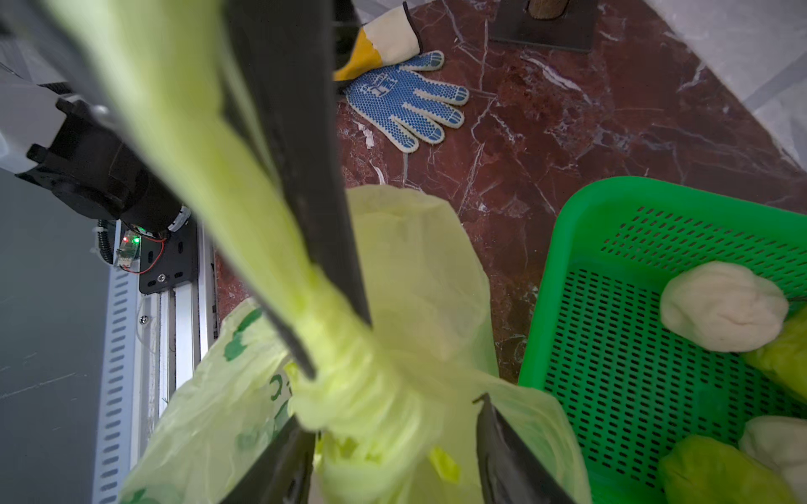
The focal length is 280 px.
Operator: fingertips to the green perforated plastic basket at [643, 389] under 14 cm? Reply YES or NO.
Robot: NO
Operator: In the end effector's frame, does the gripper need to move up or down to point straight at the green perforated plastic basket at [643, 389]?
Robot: down
